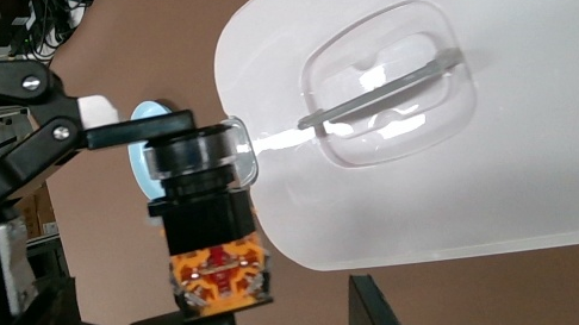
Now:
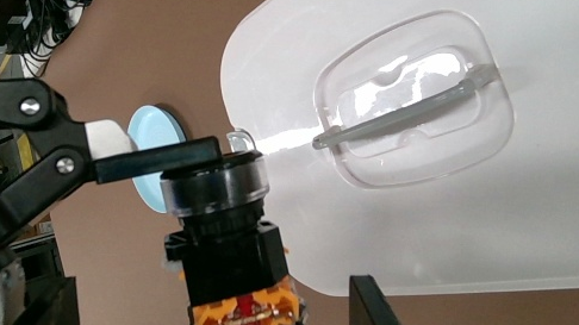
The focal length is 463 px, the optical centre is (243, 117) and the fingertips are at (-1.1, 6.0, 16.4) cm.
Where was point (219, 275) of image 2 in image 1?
[194, 230]
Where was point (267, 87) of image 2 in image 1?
[257, 76]
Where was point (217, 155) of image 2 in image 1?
[192, 125]
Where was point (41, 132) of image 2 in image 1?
[40, 106]
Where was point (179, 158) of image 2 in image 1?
[158, 128]
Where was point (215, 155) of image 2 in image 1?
[190, 125]
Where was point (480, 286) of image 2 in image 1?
[449, 253]
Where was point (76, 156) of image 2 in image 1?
[71, 125]
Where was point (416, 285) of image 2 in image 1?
[393, 255]
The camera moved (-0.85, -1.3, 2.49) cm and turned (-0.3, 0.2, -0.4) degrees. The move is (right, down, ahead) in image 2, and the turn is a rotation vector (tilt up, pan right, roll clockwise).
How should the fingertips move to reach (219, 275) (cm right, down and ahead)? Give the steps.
Same point in image 1: (194, 230)
Lens distortion: small
Without the rotation = (194, 230) rotated by (0.3, -0.2, 0.4) degrees = (192, 227)
Parallax in y = 227 - 275 = -48 px
Pixels from centre = 227 - 117 = 110 px
Depth = (focal length · move down - pixels from centre · move ahead) / parallax = (463 · (-1.3) - 110 · 2.49) / (-48) = (-601.9 - 273.9) / (-48) = -875.8 / (-48) = 18.2 cm
Right of the camera = (x - centre x) · depth / focal length = (219 - 243) · 18.2 / 463 = -0.9 cm
Down from the camera = (y - centre y) · depth / focal length = (275 - 117) · 18.2 / 463 = 6.2 cm
Offset = (right, down, depth) - fingertips = (-0.9, 6.2, 18.2) - (-1.1, 6.0, 16.4) = (0.2, 0.2, 1.8) cm
Would closing now pinch that exact spot? no
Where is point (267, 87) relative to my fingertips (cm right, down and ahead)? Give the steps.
Same point in image 1: (257, 76)
Lens distortion: small
Without the rotation = (257, 76) rotated by (0.3, -0.2, 0.4) degrees = (256, 74)
Parallax in y = 74 - 87 = -13 px
Pixels from centre = 74 - 117 = -43 px
Depth = (focal length · move down - pixels from centre · move ahead) / parallax = (463 · (-1.3) - (-43) · 2.49) / (-13) = (-601.9 - (-107.07)) / (-13) = -494.83 / (-13) = 38.1 cm
Right of the camera = (x - centre x) · depth / focal length = (267 - 243) · 38.1 / 463 = 2.0 cm
Down from the camera = (y - centre y) · depth / focal length = (87 - 117) · 38.1 / 463 = -2.5 cm
Offset = (right, down, depth) - fingertips = (2.0, -2.5, 38.1) - (-1.1, 6.0, 16.4) = (3.1, -8.5, 21.7) cm
Would closing now pinch that exact spot? no
